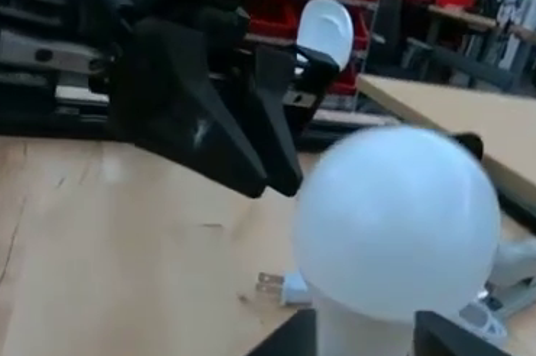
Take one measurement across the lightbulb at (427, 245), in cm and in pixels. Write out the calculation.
Physical size ~ 5.5 cm
Opposite edges: (301, 274), (498, 230)
Size in pixels = sqrt((498 - 301)**2 + (274 - 230)**2) = 202 px
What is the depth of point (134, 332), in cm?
25.3
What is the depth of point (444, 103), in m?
0.88
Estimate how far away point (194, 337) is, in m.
0.26
